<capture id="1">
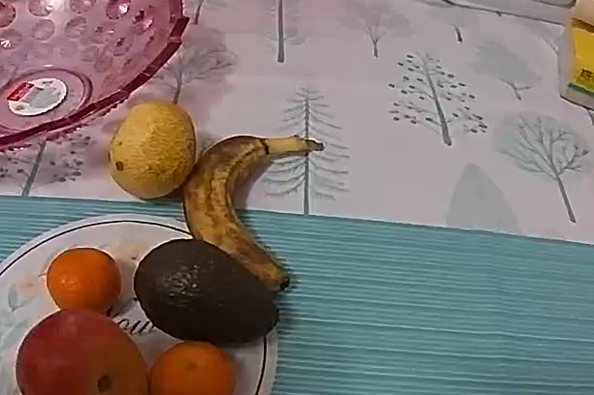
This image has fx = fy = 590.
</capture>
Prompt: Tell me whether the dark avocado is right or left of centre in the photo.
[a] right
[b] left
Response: b

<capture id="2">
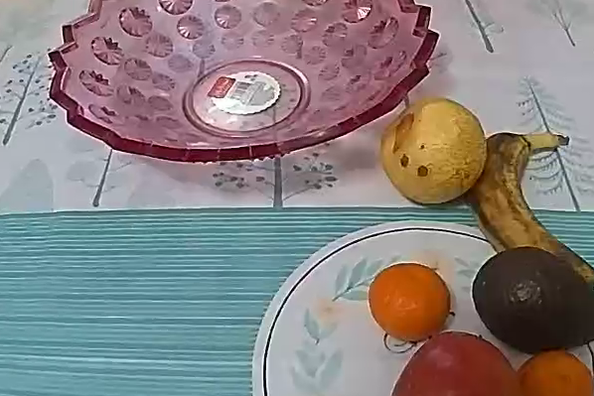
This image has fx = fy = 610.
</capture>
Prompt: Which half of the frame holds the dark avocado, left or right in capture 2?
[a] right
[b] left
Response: a

